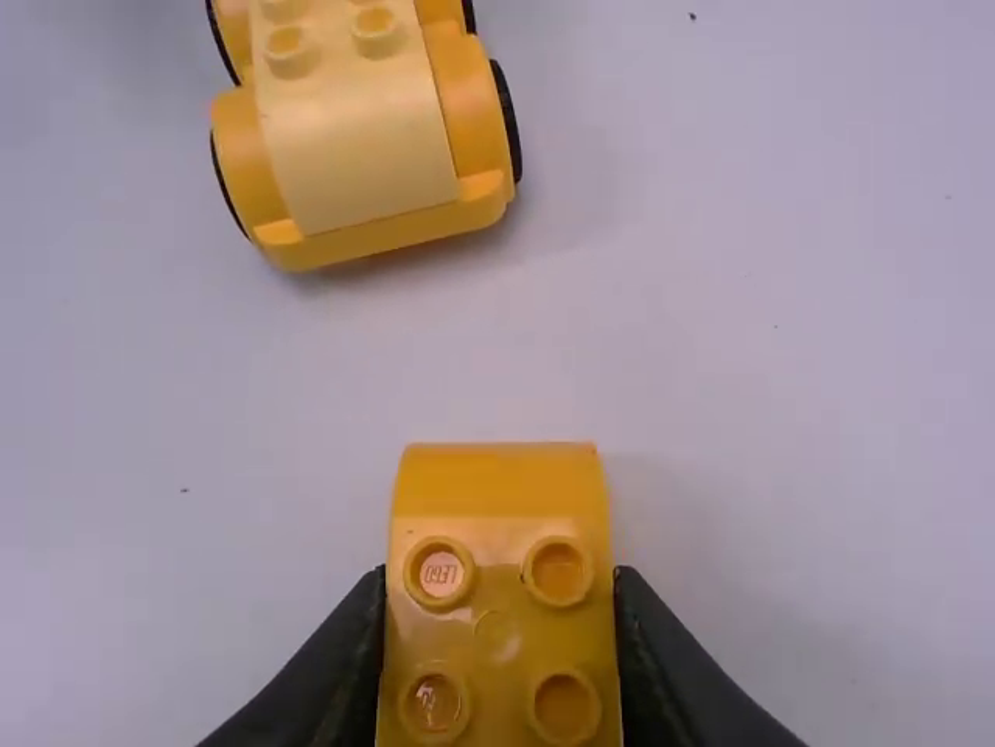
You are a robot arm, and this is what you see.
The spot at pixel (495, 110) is 0.028 m above the table.
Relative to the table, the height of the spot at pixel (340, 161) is 0.032 m.
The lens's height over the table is 0.113 m.
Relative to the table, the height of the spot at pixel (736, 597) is 0.000 m.
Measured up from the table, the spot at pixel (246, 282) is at 0.000 m.
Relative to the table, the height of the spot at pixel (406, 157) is 0.029 m.
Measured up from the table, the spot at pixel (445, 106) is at 0.031 m.
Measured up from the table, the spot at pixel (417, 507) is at 0.028 m.
